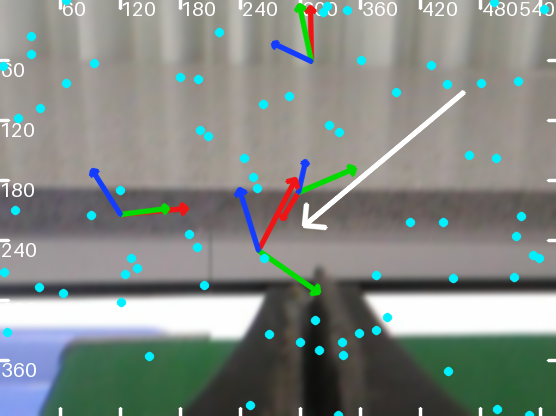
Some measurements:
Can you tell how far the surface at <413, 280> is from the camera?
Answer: 61.2 centimeters
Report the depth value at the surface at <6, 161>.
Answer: 62.2 centimeters
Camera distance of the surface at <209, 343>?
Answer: 39.4 centimeters
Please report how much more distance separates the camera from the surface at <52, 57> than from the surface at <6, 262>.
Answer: 59.7 centimeters
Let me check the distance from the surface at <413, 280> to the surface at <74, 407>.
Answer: 34.1 centimeters
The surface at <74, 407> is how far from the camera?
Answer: 35.0 centimeters
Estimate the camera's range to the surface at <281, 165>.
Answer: 62.6 centimeters
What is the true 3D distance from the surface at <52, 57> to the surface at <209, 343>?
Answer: 92.4 centimeters
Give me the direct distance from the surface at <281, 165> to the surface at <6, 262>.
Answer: 24.1 centimeters
